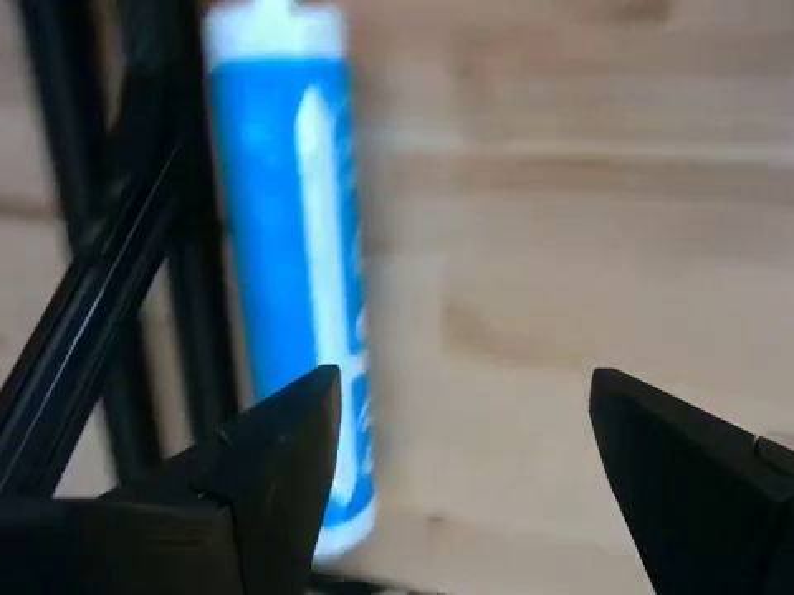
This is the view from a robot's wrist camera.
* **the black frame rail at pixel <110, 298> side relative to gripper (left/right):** left
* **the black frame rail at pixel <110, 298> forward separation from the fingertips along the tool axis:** 9 centimetres
